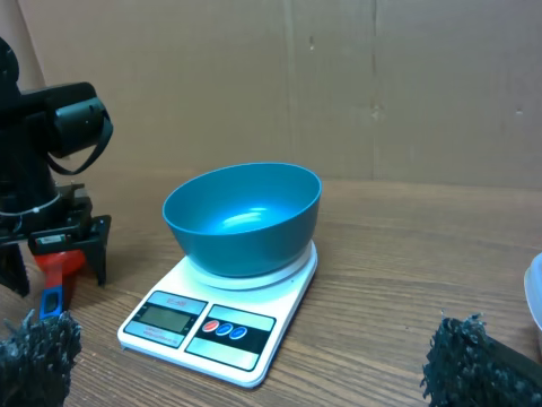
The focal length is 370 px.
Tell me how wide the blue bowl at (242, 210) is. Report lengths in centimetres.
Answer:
15.3 cm
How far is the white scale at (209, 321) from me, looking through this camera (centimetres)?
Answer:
34.1 cm
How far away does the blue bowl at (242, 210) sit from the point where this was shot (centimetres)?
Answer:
46.7 cm
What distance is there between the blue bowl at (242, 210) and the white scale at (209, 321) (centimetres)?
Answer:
16.3 cm
